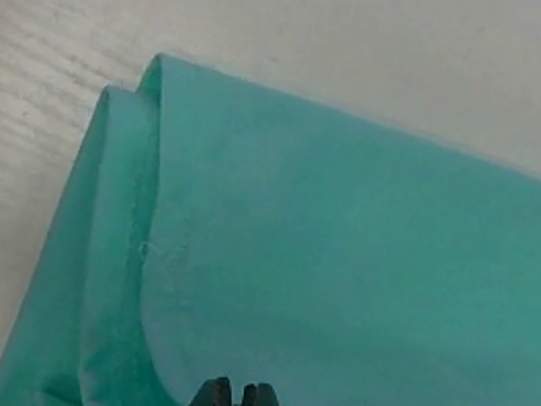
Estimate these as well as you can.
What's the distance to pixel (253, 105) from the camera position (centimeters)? 22.6
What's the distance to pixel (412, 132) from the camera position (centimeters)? 23.8
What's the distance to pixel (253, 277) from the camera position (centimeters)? 22.6
